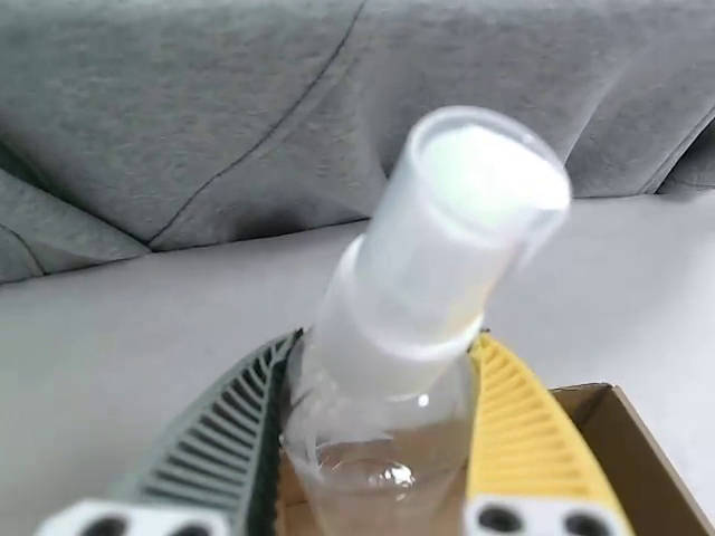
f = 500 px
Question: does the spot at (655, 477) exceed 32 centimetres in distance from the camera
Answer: no

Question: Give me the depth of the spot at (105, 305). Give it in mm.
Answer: 335

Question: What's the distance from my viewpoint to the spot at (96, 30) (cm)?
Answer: 19.1

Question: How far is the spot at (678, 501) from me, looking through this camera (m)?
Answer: 0.180

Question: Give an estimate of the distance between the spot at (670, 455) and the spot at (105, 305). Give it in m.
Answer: 0.340

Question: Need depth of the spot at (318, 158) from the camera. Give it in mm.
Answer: 271

